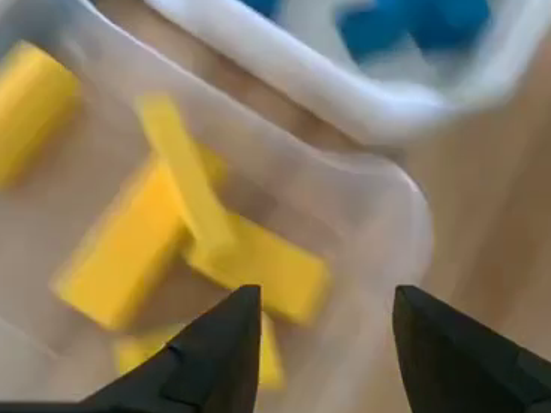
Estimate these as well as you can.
> camera fixed. does the yellow block at pixel (12, 114) move left or right to get centred horizontally?
(A) left
(B) right
B
> Does the white bin at pixel (385, 109) sit right of your fingertips?
(A) No
(B) Yes
B
> Hey, if I want the gripper to keep clear of the yellow block at pixel (12, 114), should it head down or up in the picture?
(A) down
(B) up
A
> If the gripper moves 22 cm straight forward, do its fingertips overshoot the position level with the white bin at pixel (385, 109)?
(A) No
(B) Yes
B
